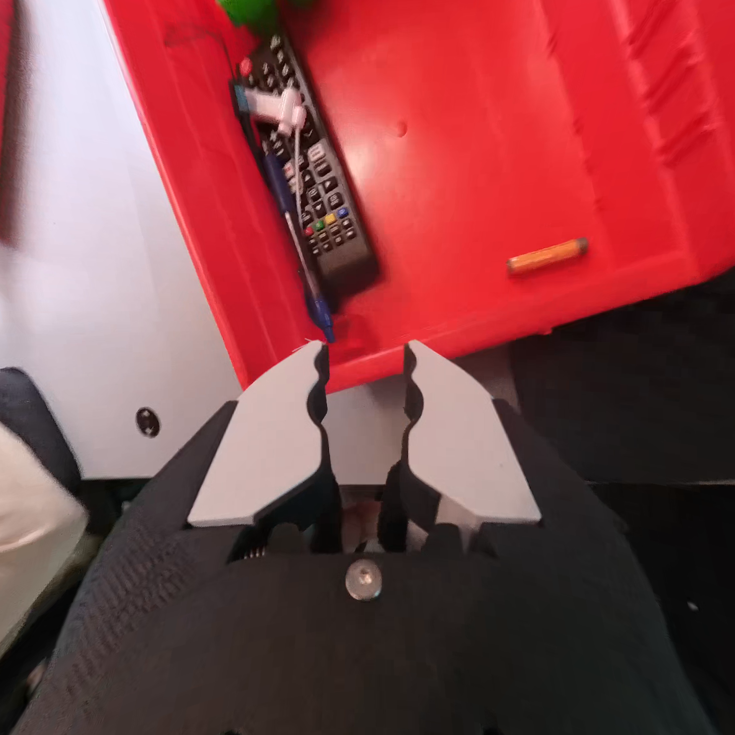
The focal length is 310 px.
<question>How far is pixel (x=374, y=10) from me, looking through this camera in inches?</question>
<answer>7.8 in</answer>
<question>How far does the camera sit from pixel (x=407, y=336) in inches?</question>
<answer>8.7 in</answer>
<question>Compare pixel (x=223, y=132) with pixel (x=2, y=231): which one is closer to the camera?</question>
<answer>pixel (x=223, y=132)</answer>
<question>Along the viewing direction, how far away is pixel (x=291, y=253) in inches?</question>
<answer>8.4 in</answer>
<question>Distance from pixel (x=407, y=336) to pixel (x=291, y=253) in inches?</question>
<answer>3.9 in</answer>
<question>Checking: how far is pixel (x=633, y=122) from pixel (x=374, y=10) in inches?</question>
<answer>7.0 in</answer>
<question>How far away from the viewer does pixel (x=633, y=122) sit in inches?</question>
<answer>5.4 in</answer>
